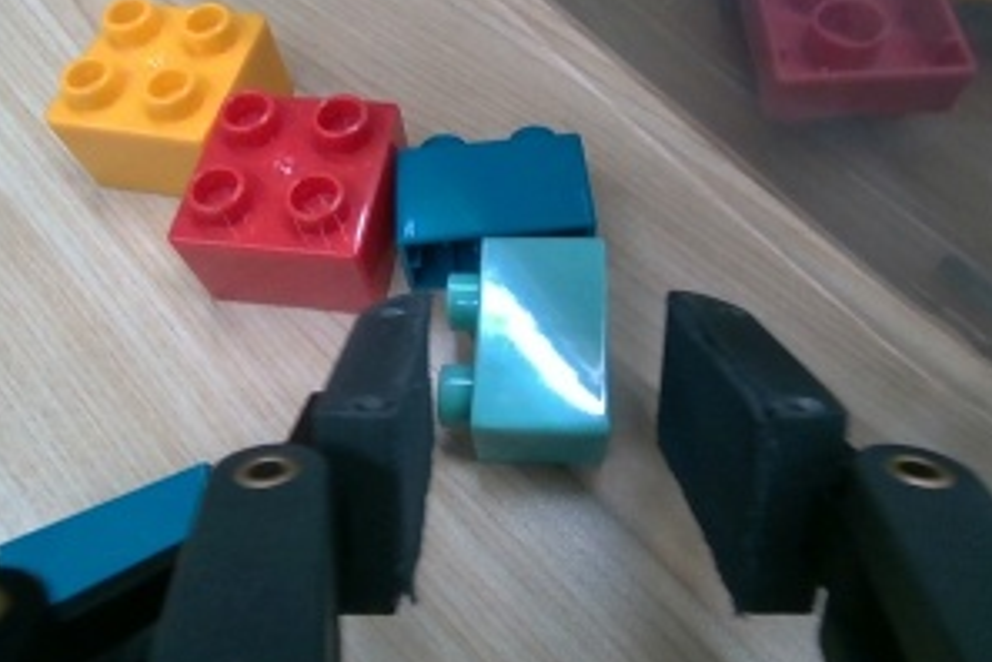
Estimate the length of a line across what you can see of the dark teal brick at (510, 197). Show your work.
Physical span ~ 3.0 cm
Opposite edges: (399, 218), (586, 183)
Span in the image = sqrt((586 - 399)**2 + (218 - 183)**2) = 190 px
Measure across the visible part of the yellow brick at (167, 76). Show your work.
Physical span ~ 4.0 cm
Opposite edges: (80, 159), (239, 10)
Span in the image = sqrt((239 - 80)**2 + (159 - 10)**2) = 218 px
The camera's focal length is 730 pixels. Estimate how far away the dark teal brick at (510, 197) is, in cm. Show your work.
Depth = focal length * physical span / span in the image = 730 * 3.0 / 190 = 11.5 cm
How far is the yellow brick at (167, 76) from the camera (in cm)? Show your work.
Depth = focal length * physical span / span in the image = 730 * 4.0 / 218 = 13.4 cm
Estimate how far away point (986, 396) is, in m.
0.111
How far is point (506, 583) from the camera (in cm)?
10.3
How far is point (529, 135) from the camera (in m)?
0.123
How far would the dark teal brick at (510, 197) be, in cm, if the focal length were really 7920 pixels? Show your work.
Depth = focal length * physical span / span in the image = 7920 * 3.0 / 190 = 125.1 cm
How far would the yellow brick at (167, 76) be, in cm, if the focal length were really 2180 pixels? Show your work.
Depth = focal length * physical span / span in the image = 2180 * 4.0 / 218 = 40.0 cm
